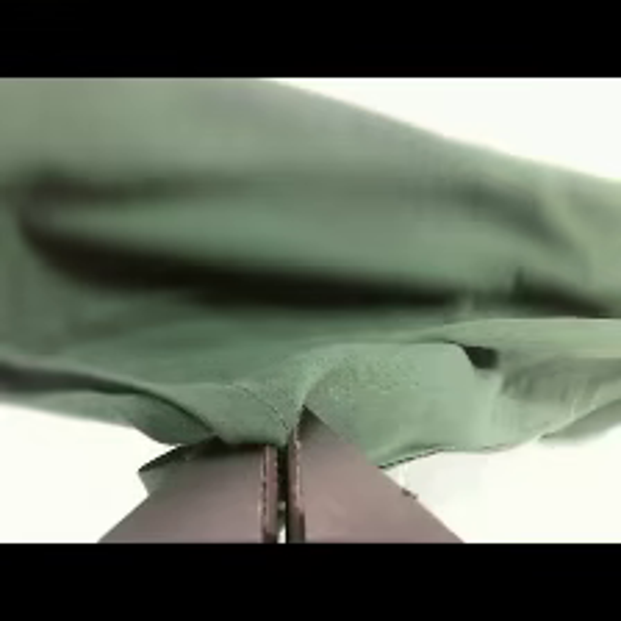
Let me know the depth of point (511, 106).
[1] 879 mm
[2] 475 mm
[2] 475 mm
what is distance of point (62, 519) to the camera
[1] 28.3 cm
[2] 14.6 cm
[1] 28.3 cm
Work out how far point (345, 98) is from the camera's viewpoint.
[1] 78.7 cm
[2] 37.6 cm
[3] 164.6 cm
[2] 37.6 cm
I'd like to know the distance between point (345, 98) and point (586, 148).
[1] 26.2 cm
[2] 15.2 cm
[1] 26.2 cm
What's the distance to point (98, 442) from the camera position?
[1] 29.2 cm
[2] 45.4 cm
[1] 29.2 cm
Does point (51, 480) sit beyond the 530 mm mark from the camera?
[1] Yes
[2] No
[2] No
